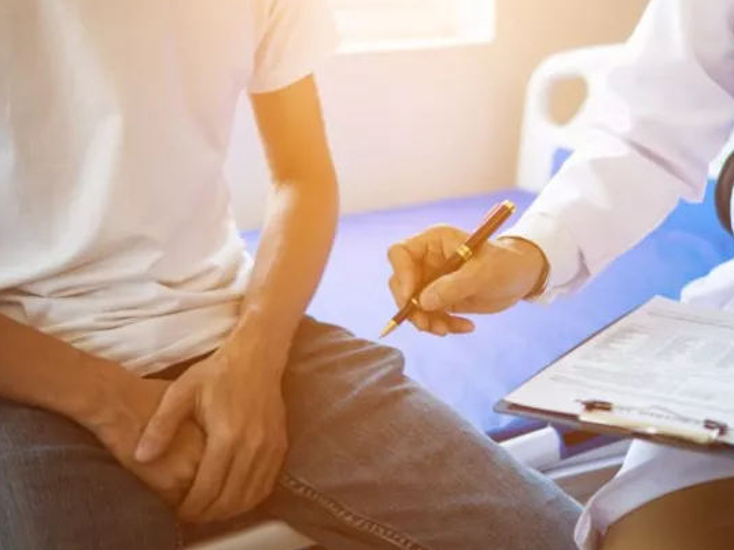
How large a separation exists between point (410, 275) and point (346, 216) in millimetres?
922

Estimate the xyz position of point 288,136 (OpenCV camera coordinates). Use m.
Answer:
(-0.08, -0.14, 1.07)

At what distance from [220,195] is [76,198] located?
0.15 m

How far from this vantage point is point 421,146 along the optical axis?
189 centimetres

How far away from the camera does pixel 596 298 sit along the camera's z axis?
1435mm

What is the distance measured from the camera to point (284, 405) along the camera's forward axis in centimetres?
94

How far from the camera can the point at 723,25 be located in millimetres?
1001

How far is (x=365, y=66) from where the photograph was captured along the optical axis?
179 cm

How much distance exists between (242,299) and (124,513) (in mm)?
261

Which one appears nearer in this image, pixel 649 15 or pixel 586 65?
pixel 649 15

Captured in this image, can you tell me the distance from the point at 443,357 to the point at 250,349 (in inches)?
15.9

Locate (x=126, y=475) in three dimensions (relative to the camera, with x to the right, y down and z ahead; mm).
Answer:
(-182, 152, 821)

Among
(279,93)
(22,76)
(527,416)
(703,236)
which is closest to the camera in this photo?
(527,416)

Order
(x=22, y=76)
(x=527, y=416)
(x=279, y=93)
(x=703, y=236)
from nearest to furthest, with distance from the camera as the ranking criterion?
(x=527, y=416)
(x=22, y=76)
(x=279, y=93)
(x=703, y=236)

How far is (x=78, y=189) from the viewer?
894 mm

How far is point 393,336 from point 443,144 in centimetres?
65

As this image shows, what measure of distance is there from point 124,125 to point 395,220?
3.00 ft

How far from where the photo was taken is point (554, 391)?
76cm

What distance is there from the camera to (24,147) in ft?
2.86

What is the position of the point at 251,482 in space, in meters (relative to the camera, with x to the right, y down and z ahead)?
(-0.09, 0.17, 0.88)

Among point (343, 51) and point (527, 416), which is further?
point (343, 51)

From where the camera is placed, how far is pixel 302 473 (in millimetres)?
904

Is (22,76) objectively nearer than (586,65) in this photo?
Yes
